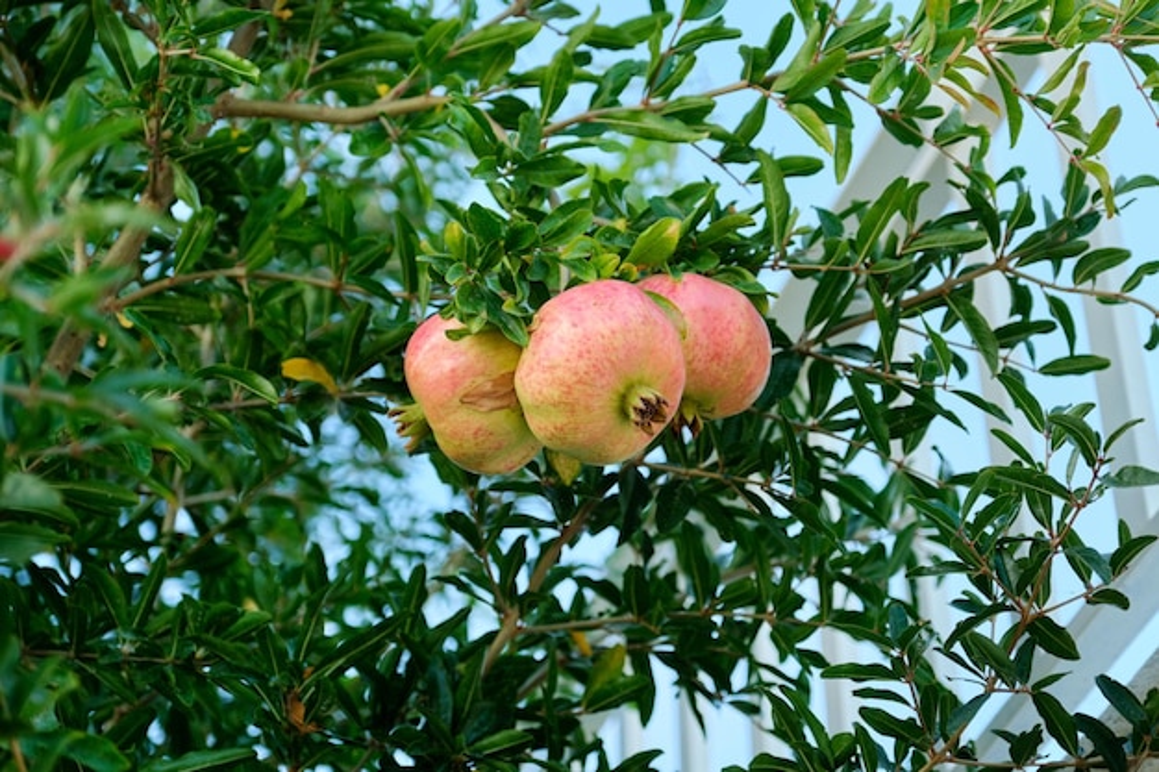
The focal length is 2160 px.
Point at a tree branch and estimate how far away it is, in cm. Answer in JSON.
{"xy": [323, 112], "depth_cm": 121.9}
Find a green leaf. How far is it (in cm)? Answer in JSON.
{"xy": [650, 126], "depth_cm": 112.0}
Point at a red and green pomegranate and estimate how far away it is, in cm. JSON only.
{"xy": [600, 371], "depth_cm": 93.0}
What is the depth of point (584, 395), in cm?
93.2
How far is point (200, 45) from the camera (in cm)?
110.2
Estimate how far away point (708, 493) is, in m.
1.259
